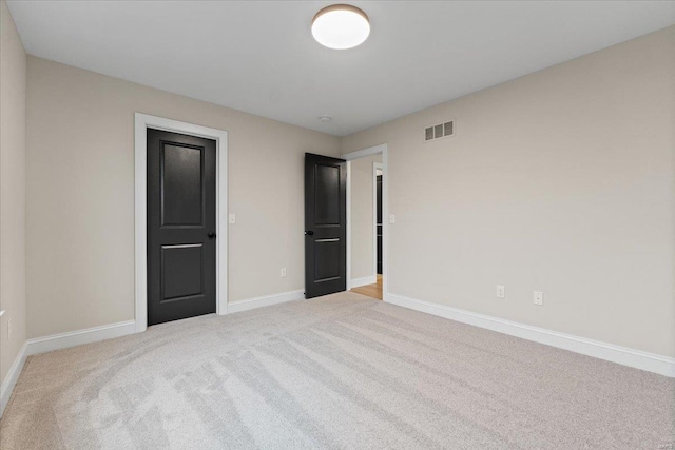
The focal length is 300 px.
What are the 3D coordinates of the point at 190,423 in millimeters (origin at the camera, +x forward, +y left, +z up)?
(1570, 783, -1055)

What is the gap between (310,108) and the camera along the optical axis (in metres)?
3.54

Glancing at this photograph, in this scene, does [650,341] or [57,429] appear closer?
[57,429]

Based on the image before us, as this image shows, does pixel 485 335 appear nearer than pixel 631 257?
No

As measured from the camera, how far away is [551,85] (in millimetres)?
2604

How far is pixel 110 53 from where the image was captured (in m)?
2.40

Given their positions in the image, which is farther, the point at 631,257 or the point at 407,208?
the point at 407,208

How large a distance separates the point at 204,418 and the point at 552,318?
2.80m

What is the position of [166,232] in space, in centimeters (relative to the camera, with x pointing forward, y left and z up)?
(315, 183, -8)

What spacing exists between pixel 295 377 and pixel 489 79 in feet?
10.2

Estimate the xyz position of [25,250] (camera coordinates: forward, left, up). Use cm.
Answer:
(236, 250, -20)

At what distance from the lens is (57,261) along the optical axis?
8.21 ft

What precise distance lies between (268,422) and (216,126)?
3079 mm

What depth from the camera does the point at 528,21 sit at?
203 cm

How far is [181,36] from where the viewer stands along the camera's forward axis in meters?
2.19

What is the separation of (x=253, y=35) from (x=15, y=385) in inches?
113

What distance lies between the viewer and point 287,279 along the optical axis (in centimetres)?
409

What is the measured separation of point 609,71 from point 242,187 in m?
3.65

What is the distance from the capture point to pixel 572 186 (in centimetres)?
249

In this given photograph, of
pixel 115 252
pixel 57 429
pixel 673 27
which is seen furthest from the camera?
pixel 115 252

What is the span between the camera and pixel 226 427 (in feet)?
5.05

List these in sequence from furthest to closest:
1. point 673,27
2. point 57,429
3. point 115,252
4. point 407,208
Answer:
point 407,208 → point 115,252 → point 673,27 → point 57,429

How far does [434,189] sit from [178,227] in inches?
116
